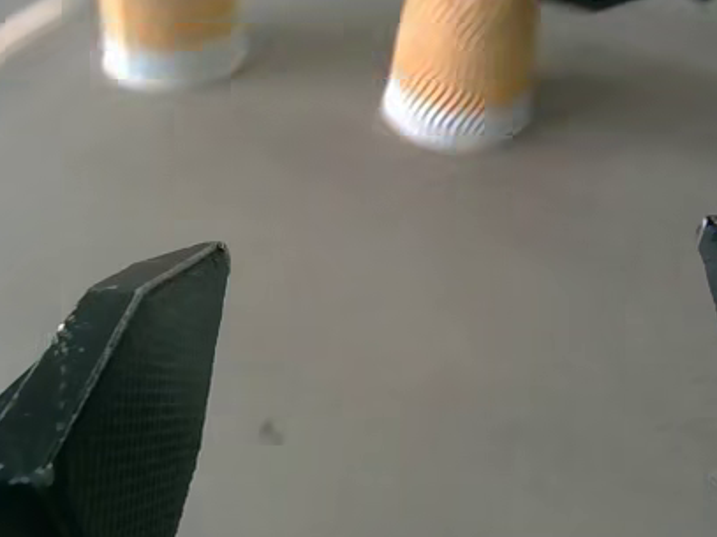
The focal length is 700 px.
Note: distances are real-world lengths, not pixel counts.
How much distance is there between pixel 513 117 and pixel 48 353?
0.887 ft

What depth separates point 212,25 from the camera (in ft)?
1.07

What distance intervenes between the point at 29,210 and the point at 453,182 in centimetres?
16.4

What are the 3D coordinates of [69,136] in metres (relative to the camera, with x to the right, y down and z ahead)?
(-0.122, -0.056, 0.297)

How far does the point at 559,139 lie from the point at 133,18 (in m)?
0.20

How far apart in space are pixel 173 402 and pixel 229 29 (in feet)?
0.96

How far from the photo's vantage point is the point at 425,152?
0.991ft

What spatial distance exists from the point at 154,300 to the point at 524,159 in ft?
0.82

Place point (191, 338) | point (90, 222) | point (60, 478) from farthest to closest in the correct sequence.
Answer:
point (90, 222) → point (191, 338) → point (60, 478)

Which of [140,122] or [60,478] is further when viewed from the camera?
[140,122]

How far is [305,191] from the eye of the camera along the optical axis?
10.97 inches

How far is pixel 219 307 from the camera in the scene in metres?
0.10

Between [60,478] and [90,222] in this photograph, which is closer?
[60,478]

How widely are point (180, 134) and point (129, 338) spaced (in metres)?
0.25

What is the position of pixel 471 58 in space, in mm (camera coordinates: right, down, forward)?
(48, -88, 285)

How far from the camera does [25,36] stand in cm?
35.5

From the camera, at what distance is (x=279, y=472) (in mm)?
190

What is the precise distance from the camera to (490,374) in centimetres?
21.7

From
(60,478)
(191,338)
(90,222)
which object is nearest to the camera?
(60,478)

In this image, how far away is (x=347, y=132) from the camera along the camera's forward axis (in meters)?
0.31

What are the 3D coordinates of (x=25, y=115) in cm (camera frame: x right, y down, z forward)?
(-14.5, -6.7, 30.6)

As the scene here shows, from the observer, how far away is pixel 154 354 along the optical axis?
7.6 cm
